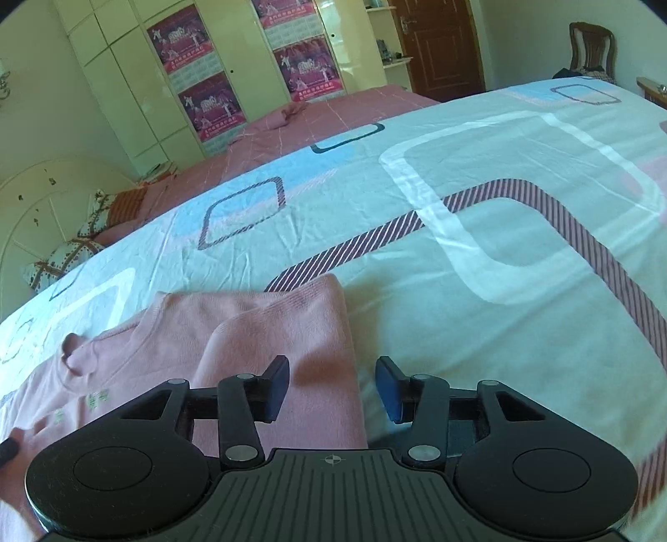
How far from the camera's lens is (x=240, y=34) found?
152.6 cm

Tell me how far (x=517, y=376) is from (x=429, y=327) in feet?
0.187

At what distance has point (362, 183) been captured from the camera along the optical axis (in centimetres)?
28.8

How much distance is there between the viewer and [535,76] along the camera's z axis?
1.721 metres

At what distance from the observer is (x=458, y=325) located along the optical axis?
0.160 m

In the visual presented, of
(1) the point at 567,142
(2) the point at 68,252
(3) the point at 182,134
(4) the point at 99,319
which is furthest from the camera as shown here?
(3) the point at 182,134

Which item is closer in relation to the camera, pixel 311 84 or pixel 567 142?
pixel 567 142

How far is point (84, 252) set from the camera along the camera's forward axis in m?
1.025

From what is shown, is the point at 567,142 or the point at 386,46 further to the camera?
the point at 386,46

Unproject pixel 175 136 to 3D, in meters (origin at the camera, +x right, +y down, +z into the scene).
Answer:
(-1.200, -1.149, 1.933)

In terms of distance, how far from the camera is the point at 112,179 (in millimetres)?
1669

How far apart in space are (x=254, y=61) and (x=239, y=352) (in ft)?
7.498

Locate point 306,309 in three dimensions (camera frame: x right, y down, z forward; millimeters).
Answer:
(-16, 12, 182)

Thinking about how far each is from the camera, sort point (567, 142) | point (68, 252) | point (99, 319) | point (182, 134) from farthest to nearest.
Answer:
point (182, 134)
point (68, 252)
point (99, 319)
point (567, 142)

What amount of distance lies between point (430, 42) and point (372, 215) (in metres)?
2.960

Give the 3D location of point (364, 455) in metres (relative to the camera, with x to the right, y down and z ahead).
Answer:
(0.006, 0.034, 0.058)

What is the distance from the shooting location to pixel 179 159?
205.8 centimetres

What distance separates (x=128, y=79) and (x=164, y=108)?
0.410m

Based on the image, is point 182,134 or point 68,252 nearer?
point 68,252

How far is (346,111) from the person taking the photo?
127.1cm

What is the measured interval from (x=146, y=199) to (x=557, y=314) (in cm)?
190.4

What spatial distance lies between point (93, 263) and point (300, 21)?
6.960 feet

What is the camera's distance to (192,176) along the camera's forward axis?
1.525 meters
